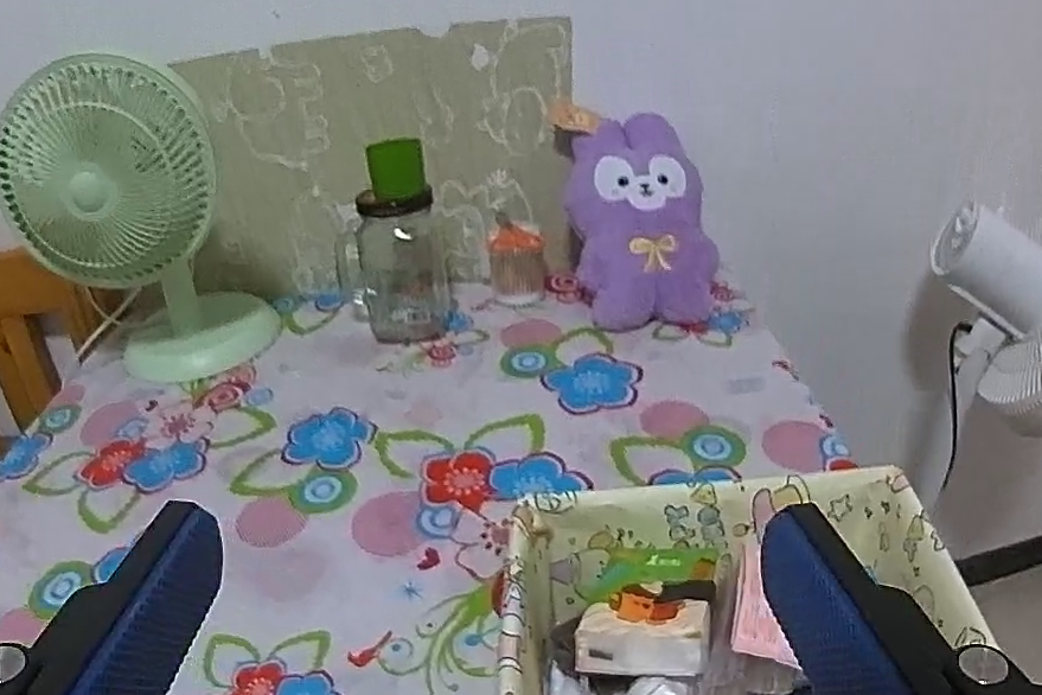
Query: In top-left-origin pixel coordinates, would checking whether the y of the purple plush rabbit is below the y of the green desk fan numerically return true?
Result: no
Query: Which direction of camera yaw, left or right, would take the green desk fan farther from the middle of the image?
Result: right
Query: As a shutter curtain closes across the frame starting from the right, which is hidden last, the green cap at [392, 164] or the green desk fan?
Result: the green desk fan
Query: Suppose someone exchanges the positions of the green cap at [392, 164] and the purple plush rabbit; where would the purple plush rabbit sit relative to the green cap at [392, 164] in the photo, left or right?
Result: left
